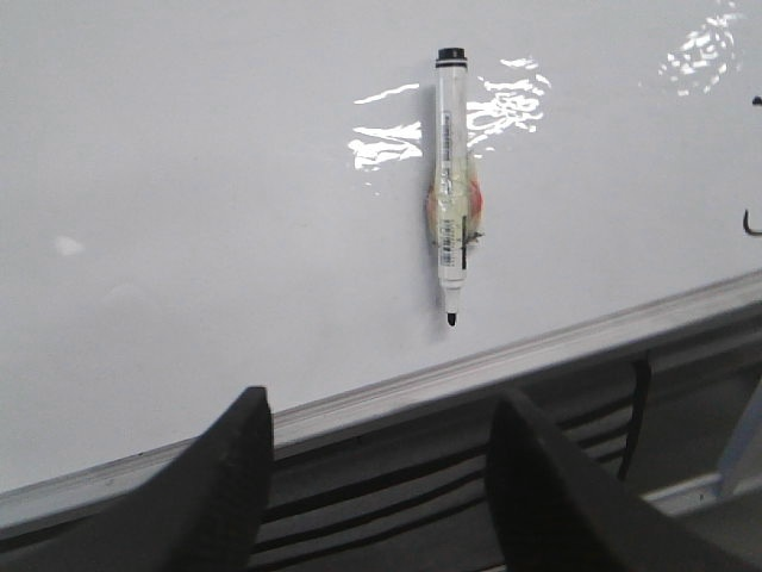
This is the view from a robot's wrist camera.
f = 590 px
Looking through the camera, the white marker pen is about 29 centimeters away.
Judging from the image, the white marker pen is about 14 centimeters long.
